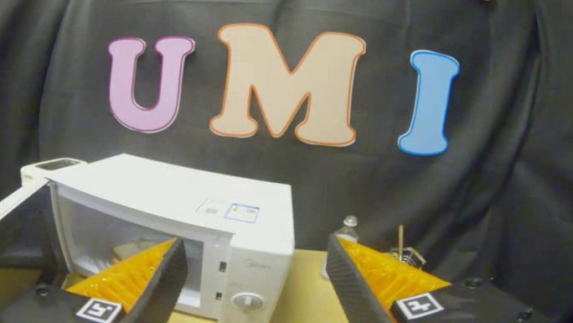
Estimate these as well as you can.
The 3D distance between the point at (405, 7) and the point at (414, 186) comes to 55.0 cm.
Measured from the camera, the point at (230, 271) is 32.1 cm away.
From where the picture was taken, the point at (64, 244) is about 36.3 cm away.
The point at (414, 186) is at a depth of 68.7 cm.
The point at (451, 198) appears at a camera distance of 69.2 cm.
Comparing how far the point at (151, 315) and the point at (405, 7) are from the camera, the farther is the point at (405, 7).
